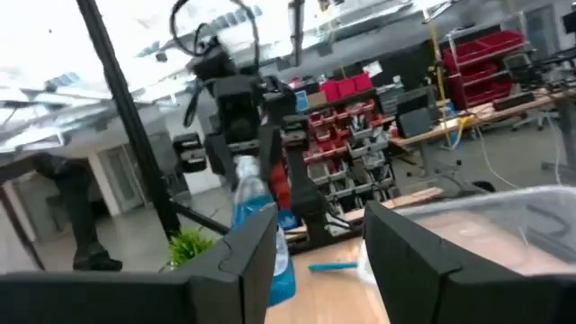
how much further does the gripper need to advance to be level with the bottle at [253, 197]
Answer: Close to 197 mm.
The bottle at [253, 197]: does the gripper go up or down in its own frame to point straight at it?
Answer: It's down.
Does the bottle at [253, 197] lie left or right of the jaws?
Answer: Hmm, left.
